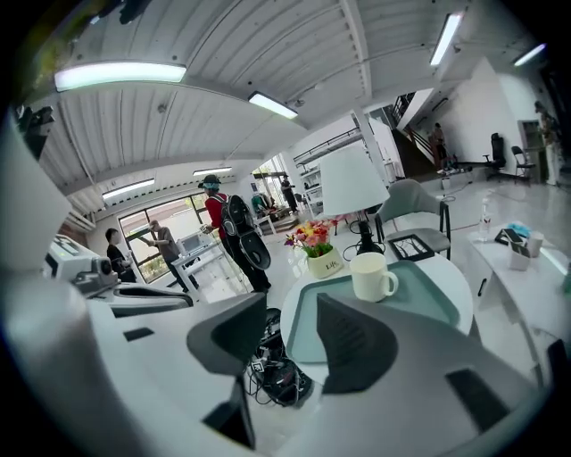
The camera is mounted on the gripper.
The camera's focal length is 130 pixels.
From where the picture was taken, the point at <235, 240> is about 138 cm away.
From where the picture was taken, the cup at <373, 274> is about 24 cm away.
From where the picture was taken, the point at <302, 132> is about 351 cm away.
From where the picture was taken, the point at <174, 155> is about 227 cm away.
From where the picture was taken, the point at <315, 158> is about 363 cm away.
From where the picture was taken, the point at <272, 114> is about 235 cm away.
